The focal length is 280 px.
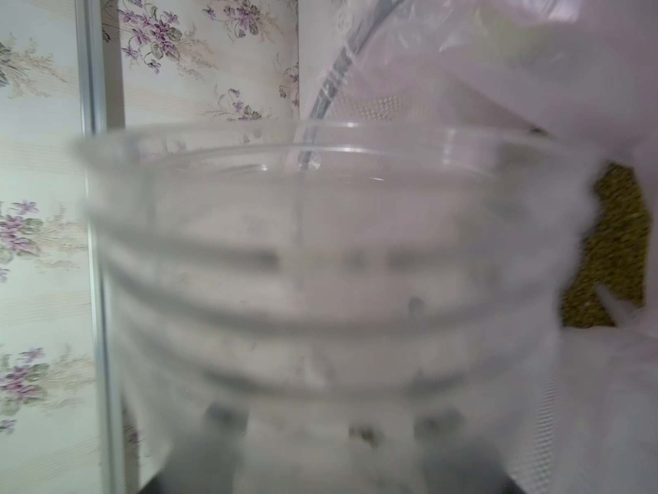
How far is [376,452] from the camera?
142 mm

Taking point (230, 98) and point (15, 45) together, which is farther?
point (230, 98)

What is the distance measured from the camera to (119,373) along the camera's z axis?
48.2 centimetres

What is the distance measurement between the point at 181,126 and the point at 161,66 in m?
0.106

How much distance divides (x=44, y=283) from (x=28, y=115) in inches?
9.45

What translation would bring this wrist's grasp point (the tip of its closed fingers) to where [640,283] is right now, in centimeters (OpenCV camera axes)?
(26.4, -2.0, 13.7)

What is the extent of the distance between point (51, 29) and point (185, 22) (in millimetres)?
211

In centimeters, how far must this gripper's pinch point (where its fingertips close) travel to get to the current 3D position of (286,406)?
3.2

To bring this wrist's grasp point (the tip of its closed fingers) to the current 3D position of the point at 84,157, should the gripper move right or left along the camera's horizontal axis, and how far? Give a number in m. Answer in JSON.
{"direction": "left", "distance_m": 0.396}

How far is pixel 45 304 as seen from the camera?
440mm

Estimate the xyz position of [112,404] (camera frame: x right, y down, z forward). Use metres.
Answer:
(-0.368, 0.251, 0.480)

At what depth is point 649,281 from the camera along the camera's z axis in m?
0.225

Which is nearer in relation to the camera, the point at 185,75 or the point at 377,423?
the point at 377,423

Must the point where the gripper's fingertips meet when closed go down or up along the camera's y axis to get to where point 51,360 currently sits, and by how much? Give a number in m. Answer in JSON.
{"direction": "down", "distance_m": 0.119}

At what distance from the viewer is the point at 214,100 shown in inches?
22.92

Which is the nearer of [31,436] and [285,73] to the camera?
[31,436]

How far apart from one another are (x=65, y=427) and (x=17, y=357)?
12.9 cm

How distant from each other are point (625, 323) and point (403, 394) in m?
0.252

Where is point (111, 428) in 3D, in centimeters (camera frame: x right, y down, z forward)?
(-37.1, 29.0, 48.1)

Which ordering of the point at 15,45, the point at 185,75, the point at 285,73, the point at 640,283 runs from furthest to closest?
1. the point at 285,73
2. the point at 185,75
3. the point at 15,45
4. the point at 640,283

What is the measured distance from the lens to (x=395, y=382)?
0.436 feet

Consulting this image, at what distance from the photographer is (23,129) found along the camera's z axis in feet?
1.377

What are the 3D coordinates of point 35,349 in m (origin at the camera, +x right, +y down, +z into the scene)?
(-0.452, 0.148, 0.434)

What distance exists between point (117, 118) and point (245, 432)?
1.841ft

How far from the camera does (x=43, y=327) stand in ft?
1.441

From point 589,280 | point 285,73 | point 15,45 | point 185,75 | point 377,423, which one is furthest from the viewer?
point 285,73

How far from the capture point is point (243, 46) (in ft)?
2.012
